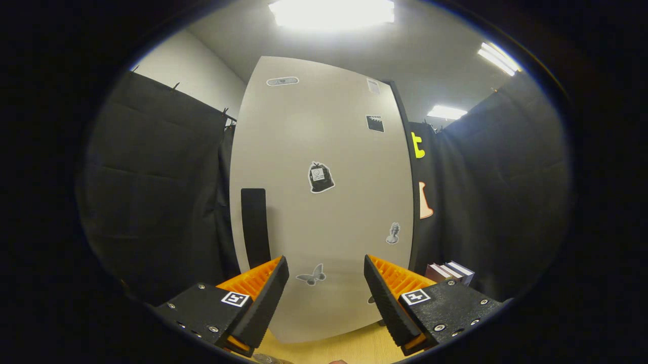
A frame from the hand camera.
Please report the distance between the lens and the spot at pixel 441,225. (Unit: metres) 0.918
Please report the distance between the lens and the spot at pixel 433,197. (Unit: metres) 1.005
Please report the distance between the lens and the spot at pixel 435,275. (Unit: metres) 0.443
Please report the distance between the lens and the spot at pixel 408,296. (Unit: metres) 0.063
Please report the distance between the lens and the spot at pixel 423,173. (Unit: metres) 1.087
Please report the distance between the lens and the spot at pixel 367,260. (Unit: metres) 0.136
